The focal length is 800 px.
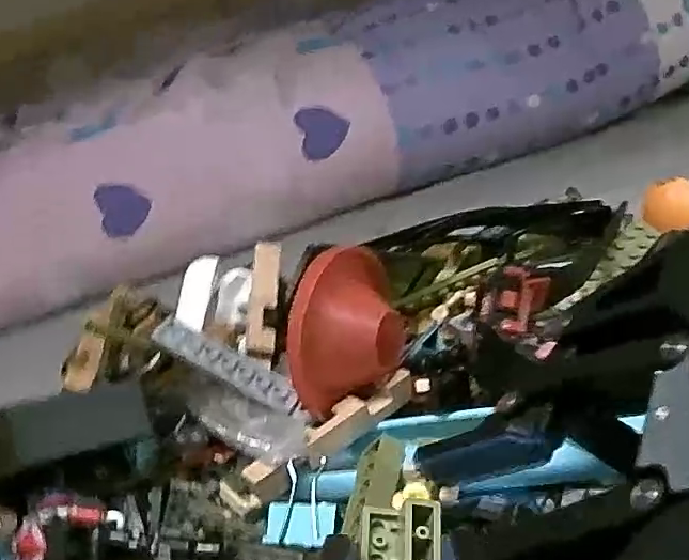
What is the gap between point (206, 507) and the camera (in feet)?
0.87

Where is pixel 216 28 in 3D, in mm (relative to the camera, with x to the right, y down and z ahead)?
(-242, -472, 1425)

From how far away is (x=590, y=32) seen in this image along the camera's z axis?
2.123 ft

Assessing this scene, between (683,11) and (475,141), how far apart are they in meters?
0.25

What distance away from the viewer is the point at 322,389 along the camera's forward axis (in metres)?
0.27

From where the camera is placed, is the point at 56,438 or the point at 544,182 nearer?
the point at 56,438

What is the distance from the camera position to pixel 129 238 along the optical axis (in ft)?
1.87

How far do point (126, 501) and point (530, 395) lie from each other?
145 millimetres

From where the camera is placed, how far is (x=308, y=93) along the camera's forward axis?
60.2 cm

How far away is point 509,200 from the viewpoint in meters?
0.58

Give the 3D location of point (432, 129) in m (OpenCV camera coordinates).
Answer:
(0.067, -0.118, 0.614)

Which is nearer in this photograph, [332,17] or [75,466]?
[75,466]

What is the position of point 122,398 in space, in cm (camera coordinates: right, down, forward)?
(-7.9, 4.1, 27.3)

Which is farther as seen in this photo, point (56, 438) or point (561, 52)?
point (561, 52)

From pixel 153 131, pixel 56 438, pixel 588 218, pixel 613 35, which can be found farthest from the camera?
pixel 613 35

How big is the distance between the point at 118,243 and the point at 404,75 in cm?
25.4

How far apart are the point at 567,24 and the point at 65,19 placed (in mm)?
1005

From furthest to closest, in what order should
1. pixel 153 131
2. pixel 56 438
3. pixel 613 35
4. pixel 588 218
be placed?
pixel 613 35
pixel 153 131
pixel 588 218
pixel 56 438

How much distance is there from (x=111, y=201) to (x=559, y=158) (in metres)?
0.36

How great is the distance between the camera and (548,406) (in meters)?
0.21

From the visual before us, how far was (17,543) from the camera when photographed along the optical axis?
242 mm

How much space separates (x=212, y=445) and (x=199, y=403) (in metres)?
0.02

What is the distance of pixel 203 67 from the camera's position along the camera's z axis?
64.7cm
